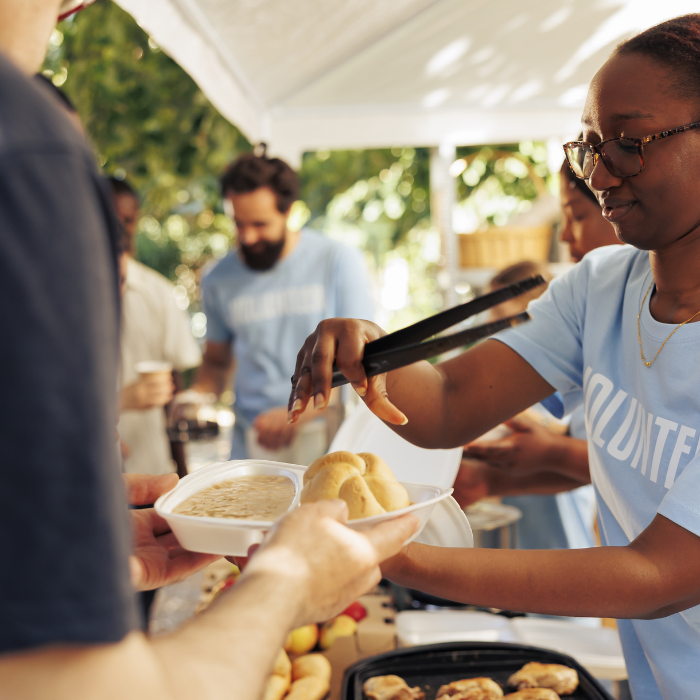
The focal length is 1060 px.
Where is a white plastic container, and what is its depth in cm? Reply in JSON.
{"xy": [255, 529], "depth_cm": 75.8}
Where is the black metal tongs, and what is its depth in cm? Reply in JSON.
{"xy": [431, 326], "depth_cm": 90.6}
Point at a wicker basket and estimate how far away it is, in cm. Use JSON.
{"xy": [504, 245], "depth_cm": 243.7}
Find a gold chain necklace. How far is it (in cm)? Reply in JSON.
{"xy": [685, 321], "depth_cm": 102.1}
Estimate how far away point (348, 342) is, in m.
0.97
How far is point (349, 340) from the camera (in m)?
0.97
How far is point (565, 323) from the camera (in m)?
1.19
